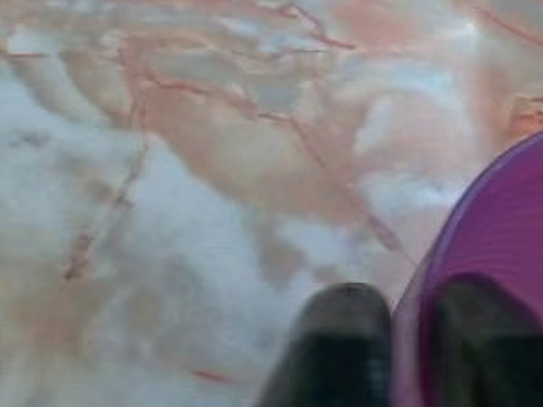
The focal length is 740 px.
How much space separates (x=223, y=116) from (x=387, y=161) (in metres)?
0.05

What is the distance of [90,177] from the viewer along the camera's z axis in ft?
0.69

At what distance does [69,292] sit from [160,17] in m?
0.09

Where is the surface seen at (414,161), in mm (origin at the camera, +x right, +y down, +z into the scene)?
(43, -12, 216)

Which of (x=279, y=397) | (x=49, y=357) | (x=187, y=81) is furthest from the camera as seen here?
(x=187, y=81)

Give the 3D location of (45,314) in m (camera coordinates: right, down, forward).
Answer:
(-0.057, 0.028, 0.191)

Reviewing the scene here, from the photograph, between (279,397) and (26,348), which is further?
(26,348)

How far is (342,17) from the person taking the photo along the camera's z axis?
0.785 ft

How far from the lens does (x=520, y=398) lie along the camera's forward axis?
6.9 centimetres

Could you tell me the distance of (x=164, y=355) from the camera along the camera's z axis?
0.19 m

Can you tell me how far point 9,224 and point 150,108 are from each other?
0.165 ft

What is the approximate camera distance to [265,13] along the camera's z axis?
0.24 meters

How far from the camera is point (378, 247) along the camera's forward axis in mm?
203

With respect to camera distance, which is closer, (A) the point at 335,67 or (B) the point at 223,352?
(B) the point at 223,352

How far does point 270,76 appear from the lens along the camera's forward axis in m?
0.23

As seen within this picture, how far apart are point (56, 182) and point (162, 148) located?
0.03 metres

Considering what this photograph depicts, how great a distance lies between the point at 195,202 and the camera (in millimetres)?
207

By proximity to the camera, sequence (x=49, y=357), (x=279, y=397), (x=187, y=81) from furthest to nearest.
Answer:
(x=187, y=81), (x=49, y=357), (x=279, y=397)

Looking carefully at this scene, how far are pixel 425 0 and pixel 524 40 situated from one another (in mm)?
35

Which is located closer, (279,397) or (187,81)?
(279,397)

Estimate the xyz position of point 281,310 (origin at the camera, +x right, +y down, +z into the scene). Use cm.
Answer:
(0.3, 2.9, 19.4)

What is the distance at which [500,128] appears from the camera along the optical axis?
0.22 m

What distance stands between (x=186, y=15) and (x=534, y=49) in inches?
4.45
